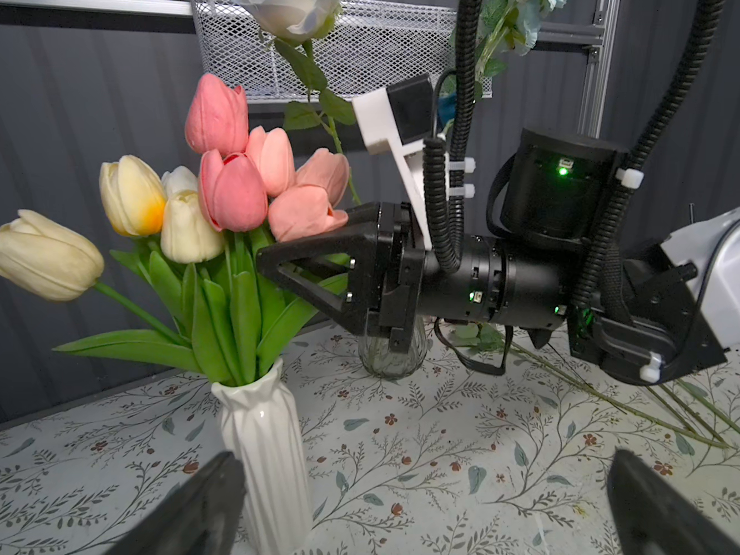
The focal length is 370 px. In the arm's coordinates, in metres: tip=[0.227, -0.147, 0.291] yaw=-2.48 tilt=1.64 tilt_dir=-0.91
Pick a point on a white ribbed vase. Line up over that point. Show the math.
White ribbed vase: at (266, 443)
Where the gripper would land: below the picture
Error right in the picture ≈ -0.124 m
Error up in the picture ≈ 0.143 m
Picture right, in the arm's axes = (cos(yaw), sin(yaw)) = (cos(-2.48), sin(-2.48)) = (-0.789, -0.614)
Picture up, in the arm's axes = (-sin(yaw), cos(yaw)) = (0.614, -0.789)
Move = error right × picture right + error up × picture up = -0.124 × (-0.789, -0.614) + 0.143 × (0.614, -0.789) = (0.186, -0.037) m
New position = tip + move = (0.227, -0.147) + (0.186, -0.037) = (0.413, -0.184) m
Distance to move = √(0.186² + (-0.037)²) = 0.190 m
Lined up before the move (within 0.02 m)? 0.190 ≥ 0.02, so no
